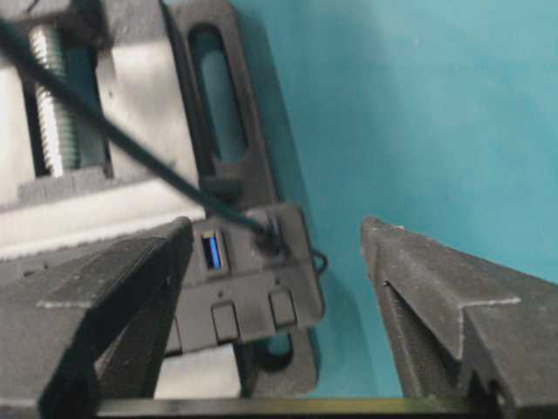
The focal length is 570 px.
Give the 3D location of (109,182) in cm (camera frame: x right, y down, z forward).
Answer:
(-6.2, -1.3, 21.2)

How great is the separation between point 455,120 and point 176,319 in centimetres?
16.7

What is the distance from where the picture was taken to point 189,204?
20.6cm

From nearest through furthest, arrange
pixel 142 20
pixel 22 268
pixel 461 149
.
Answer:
pixel 22 268 < pixel 142 20 < pixel 461 149

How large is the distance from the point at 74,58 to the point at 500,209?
0.209 metres

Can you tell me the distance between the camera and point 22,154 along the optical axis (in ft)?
0.769

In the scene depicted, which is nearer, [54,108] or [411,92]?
[54,108]

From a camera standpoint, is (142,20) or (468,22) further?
(468,22)

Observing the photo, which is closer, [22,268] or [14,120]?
[22,268]

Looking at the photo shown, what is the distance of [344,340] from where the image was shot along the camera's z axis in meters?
0.253

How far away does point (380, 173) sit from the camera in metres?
0.270

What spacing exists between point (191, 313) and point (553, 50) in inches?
8.80

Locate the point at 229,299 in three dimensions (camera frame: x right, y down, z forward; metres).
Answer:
(-0.016, 0.029, 0.200)

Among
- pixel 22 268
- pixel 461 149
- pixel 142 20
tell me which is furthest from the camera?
pixel 461 149

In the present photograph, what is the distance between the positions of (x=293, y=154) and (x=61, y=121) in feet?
0.343

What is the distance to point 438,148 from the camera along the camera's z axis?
27.3 cm

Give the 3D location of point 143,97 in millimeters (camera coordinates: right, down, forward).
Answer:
(-56, -51, 242)

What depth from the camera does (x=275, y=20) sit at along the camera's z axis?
0.931 ft

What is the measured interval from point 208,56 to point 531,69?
161mm

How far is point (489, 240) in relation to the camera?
265mm

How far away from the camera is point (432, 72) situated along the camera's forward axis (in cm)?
28.1

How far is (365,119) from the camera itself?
0.275 metres
